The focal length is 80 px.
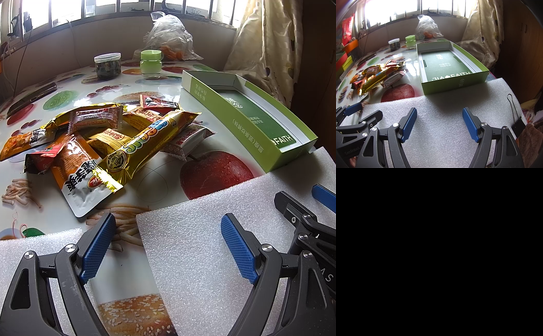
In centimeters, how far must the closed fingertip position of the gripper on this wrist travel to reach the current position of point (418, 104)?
3.8

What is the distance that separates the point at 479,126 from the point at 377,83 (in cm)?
21.7

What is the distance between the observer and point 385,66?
198mm

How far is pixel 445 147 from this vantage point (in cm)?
8.3

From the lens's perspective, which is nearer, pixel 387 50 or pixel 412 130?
pixel 412 130

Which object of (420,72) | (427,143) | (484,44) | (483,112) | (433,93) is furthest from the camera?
(484,44)

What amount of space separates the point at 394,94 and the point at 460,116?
139mm

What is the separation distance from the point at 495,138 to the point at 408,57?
13.07 inches

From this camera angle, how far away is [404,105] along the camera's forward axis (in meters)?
0.13

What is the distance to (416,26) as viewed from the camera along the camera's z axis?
20.14 inches

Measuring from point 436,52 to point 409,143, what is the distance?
0.30 m

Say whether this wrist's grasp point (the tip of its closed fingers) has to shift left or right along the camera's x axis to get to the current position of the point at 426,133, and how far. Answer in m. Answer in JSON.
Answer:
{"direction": "left", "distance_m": 0.018}

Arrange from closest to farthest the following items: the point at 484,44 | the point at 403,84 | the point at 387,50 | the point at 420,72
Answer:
the point at 403,84 < the point at 420,72 < the point at 387,50 < the point at 484,44

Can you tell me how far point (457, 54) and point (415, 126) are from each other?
0.27 m

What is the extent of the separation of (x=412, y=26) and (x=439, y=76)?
0.63 m

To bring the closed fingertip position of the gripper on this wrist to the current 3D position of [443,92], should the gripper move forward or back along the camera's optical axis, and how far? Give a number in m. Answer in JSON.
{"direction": "forward", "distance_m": 0.021}

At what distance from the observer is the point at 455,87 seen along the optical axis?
15.2cm

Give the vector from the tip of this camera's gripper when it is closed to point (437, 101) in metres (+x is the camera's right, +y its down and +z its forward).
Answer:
(-0.005, -0.013, 0.007)

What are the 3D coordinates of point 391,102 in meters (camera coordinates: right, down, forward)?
(-0.092, 0.028, 0.134)

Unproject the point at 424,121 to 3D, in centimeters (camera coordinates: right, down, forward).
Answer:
(-2.2, 5.1, 11.0)

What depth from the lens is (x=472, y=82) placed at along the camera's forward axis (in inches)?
6.17

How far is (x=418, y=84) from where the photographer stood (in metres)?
0.17

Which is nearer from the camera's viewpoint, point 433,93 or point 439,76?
point 433,93

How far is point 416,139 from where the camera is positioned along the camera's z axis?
0.296 feet

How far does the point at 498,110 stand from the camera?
114 millimetres

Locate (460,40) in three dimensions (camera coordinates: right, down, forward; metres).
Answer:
(0.212, -0.479, 0.680)

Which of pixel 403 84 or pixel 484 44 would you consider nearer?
pixel 403 84
